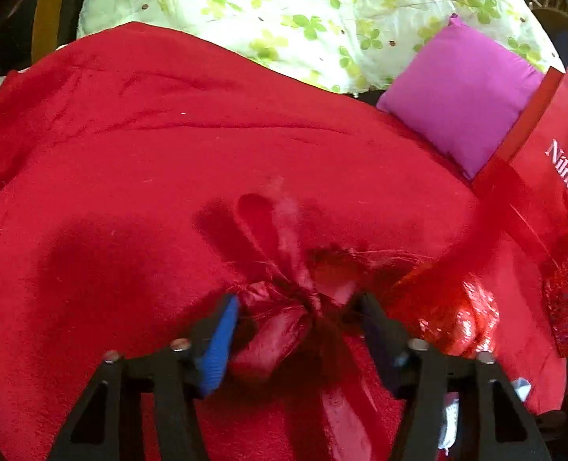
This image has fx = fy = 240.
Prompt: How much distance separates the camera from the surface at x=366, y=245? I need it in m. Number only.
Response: 0.168

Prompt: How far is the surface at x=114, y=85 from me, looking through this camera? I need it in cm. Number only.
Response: 20.0

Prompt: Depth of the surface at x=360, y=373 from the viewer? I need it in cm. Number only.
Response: 10.1

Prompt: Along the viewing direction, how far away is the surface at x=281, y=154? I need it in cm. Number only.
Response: 21.5

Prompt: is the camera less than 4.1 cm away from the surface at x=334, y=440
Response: No.

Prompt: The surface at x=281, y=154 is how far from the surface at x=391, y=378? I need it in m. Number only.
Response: 0.195

